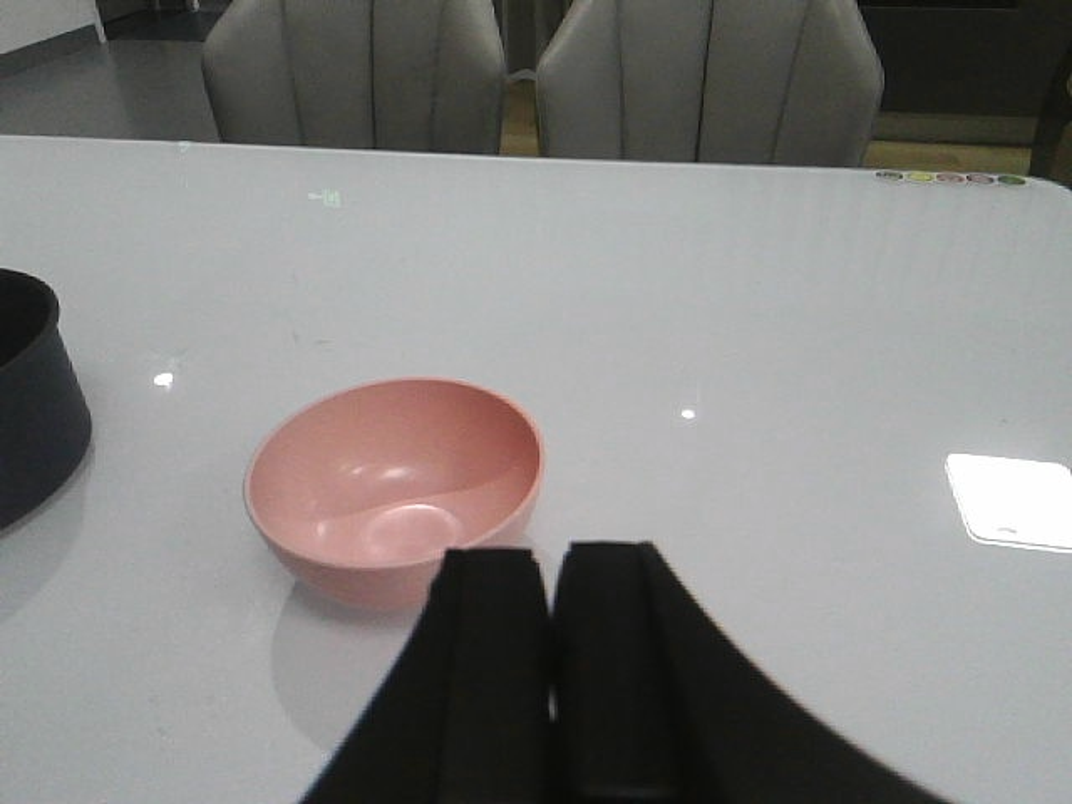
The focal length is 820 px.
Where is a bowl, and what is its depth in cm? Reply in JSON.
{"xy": [392, 473], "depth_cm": 42.5}
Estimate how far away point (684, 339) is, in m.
0.572
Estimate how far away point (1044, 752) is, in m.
0.316
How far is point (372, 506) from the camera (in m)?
0.415
